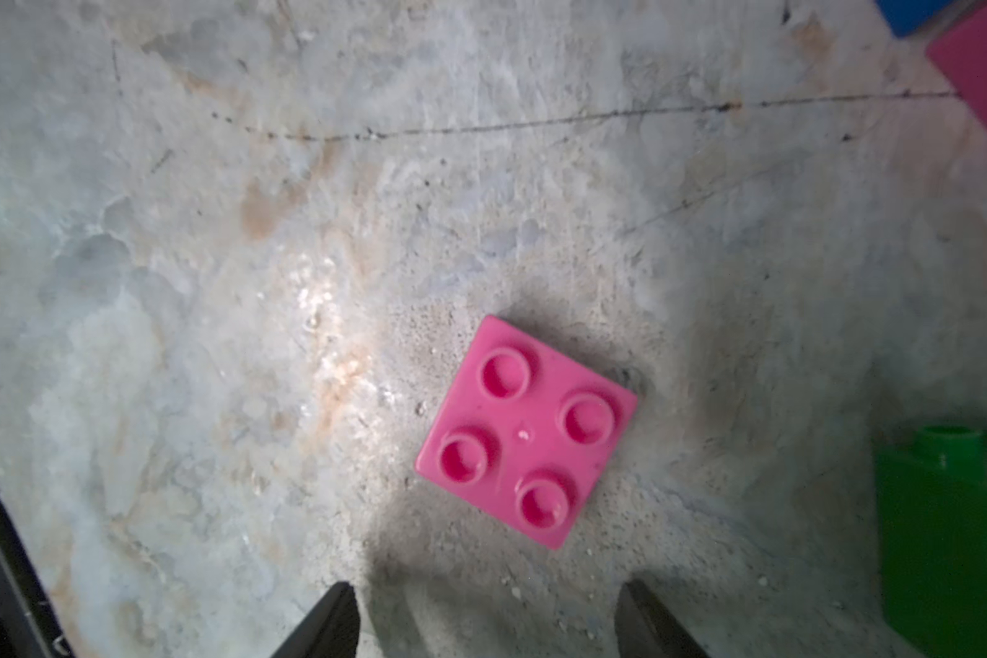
Fingertip proximity: the lego at pixel (969, 491) or the pink square brick at pixel (531, 422)?
Answer: Looks like the pink square brick.
